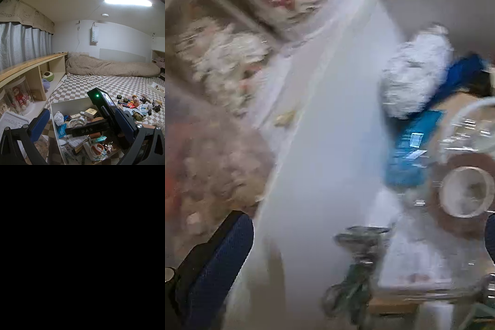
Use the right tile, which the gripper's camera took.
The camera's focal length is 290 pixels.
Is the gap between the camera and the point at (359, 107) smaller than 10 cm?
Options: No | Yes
No
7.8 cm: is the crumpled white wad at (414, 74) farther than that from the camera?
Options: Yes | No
Yes
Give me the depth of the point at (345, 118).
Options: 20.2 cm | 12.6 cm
20.2 cm
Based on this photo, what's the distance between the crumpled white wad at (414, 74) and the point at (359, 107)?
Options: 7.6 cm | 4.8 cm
4.8 cm
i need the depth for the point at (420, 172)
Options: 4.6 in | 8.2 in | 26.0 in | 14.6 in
8.2 in
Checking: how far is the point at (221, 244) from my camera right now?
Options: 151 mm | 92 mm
92 mm
